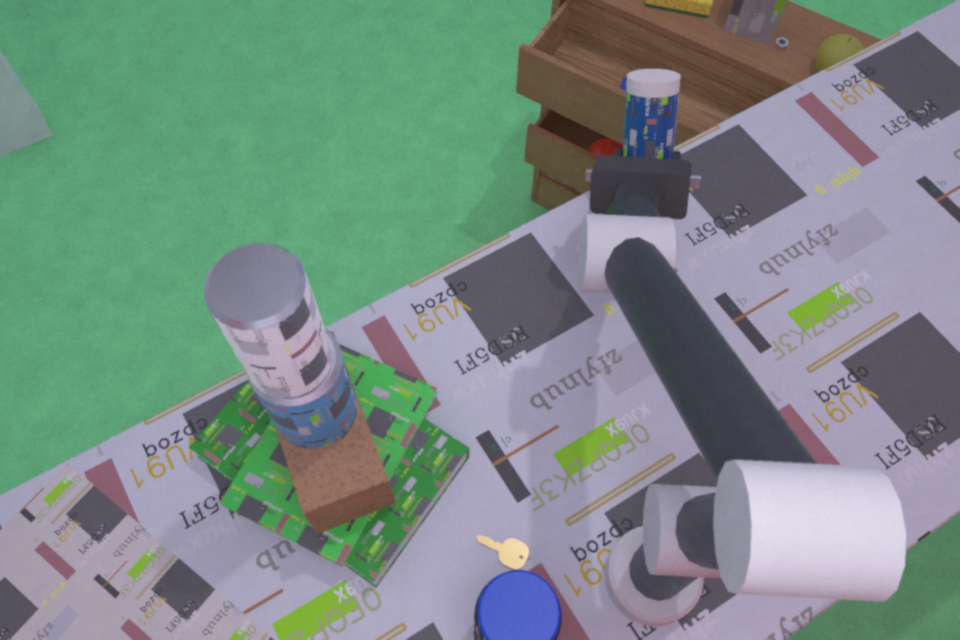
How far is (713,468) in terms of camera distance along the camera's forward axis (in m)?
0.468

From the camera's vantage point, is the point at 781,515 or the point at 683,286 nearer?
the point at 781,515

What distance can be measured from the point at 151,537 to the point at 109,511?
5.2 cm

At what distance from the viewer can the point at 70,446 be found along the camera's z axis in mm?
1714

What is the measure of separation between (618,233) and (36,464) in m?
1.487

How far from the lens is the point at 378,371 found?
2.767 ft

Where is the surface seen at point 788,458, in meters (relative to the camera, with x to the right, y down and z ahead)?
(0.160, 0.072, 0.430)

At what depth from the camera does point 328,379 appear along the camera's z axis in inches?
25.11

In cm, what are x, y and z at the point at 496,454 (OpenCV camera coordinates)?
(1.7, 13.7, 84.7)

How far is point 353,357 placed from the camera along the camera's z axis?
850mm

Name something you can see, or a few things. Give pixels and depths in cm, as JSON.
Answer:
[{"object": "can", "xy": [269, 318], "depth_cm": 52.5}]

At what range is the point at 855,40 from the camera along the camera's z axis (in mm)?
1286

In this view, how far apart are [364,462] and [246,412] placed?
6.99 inches

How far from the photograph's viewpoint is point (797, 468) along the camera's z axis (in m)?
0.414

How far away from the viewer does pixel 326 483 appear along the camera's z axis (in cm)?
71.2

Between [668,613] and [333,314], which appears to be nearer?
[668,613]

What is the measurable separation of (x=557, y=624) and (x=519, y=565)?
0.164 m

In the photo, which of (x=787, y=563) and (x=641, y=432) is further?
(x=641, y=432)
